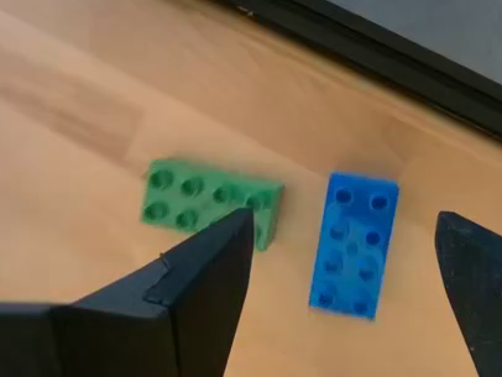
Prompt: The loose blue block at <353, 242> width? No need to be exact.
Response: I'd estimate 3cm.

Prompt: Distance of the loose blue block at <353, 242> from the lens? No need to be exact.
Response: 20cm from the camera.

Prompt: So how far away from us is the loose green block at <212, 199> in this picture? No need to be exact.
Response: Roughly 21cm.

